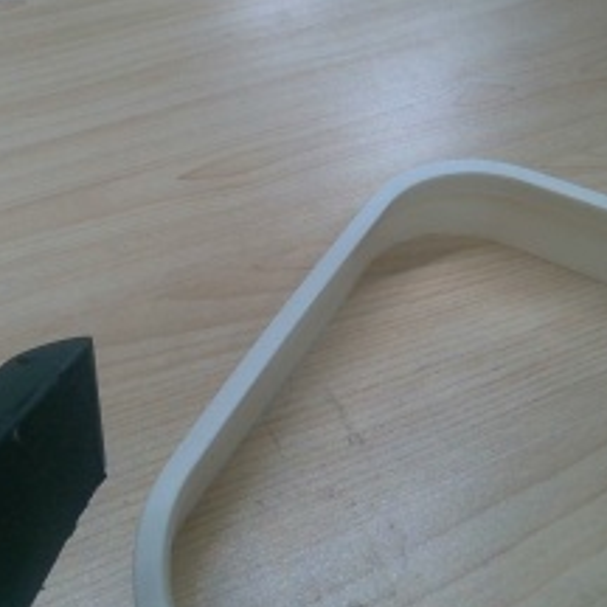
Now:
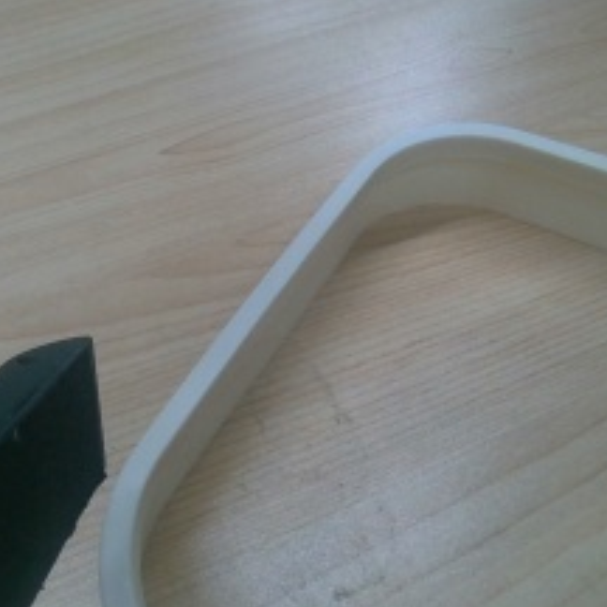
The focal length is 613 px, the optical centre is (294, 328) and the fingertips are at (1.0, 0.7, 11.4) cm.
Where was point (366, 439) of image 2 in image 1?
[378, 460]
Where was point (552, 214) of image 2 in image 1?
[553, 247]
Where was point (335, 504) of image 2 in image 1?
[349, 521]
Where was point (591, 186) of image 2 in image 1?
[591, 223]
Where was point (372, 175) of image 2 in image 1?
[388, 205]
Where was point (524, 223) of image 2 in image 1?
[526, 254]
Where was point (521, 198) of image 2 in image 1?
[524, 231]
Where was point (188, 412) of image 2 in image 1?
[216, 431]
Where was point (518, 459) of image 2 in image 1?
[522, 481]
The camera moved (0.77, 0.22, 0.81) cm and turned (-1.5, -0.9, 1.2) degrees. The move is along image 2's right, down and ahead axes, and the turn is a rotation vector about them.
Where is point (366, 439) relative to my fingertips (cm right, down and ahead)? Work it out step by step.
In image 1: (378, 460)
Lens distortion: small
Corrected for the turn = (378, 460) rotated by (1.5, 0.9, -1.2) degrees = (390, 442)
Shift in x = 390 - 366 = 24 px
Pixels from centre = 390 - 294 = 96 px
Depth = (focal length * move right - pixels from centre * move ahead) / shift = (613 * 0.77 - 96 * 0.81) / 24 = (472.01 - 77.76) / 24 = 394.25 / 24 = 16.4 cm
Right of the camera = (x - centre x) * depth / focal length = (366 - 294) * 16.4 / 613 = 1.9 cm
Down from the camera = (y - centre y) * depth / focal length = (439 - 328) * 16.4 / 613 = 3.0 cm
Offset = (right, down, depth) - fingertips = (1.9, 3.0, 16.4) - (1.0, 0.7, 11.4) = (0.9, 2.3, 5.0) cm
Between the fingers? no
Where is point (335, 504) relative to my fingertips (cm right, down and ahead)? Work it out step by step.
In image 1: (349, 521)
Lens distortion: small
Corrected for the turn = (349, 521) rotated by (1.5, 0.9, -1.2) degrees = (362, 503)
Shift in x = 362 - 335 = 27 px
Pixels from centre = 362 - 294 = 68 px
Depth = (focal length * move right - pixels from centre * move ahead) / shift = (613 * 0.77 - 68 * 0.81) / 27 = (472.01 - 55.08) / 27 = 416.93 / 27 = 15.4 cm
Right of the camera = (x - centre x) * depth / focal length = (335 - 294) * 15.4 / 613 = 1.0 cm
Down from the camera = (y - centre y) * depth / focal length = (504 - 328) * 15.4 / 613 = 4.4 cm
Offset = (right, down, depth) - fingertips = (1.0, 4.4, 15.4) - (1.0, 0.7, 11.4) = (0.0, 3.7, 4.0) cm
Between the fingers? no
